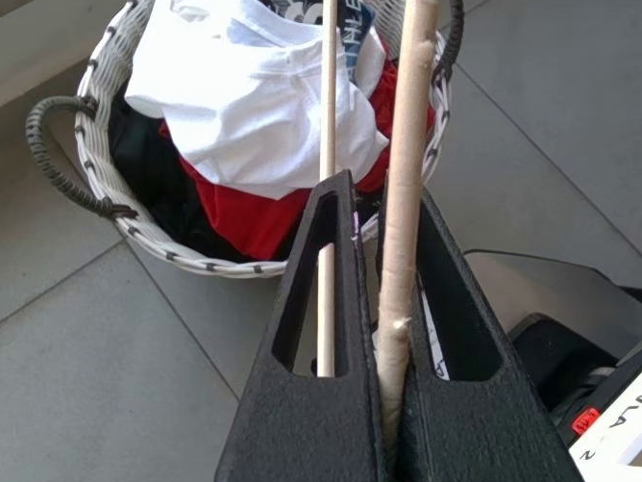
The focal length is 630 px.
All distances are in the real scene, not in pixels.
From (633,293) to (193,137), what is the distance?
1.647 feet

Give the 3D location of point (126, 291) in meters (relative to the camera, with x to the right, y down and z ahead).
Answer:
(-0.271, 0.068, 0.872)

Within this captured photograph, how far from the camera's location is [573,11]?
42.37 inches

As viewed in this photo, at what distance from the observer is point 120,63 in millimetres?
642

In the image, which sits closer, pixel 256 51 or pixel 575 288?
pixel 256 51

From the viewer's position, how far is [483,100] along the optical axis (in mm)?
1008

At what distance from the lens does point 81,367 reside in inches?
32.97

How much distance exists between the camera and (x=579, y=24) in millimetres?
1068

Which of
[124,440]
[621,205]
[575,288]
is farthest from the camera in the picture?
[621,205]

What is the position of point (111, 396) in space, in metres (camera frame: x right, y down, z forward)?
(-0.277, 0.203, 0.830)

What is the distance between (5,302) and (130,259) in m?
0.175

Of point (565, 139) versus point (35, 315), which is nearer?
point (35, 315)

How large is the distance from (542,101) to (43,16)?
29.51 inches

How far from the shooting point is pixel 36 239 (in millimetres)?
883

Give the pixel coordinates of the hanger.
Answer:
[413, 86]

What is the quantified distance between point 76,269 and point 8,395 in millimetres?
183

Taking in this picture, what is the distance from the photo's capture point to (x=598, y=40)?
3.484 feet

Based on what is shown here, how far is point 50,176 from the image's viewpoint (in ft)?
1.702
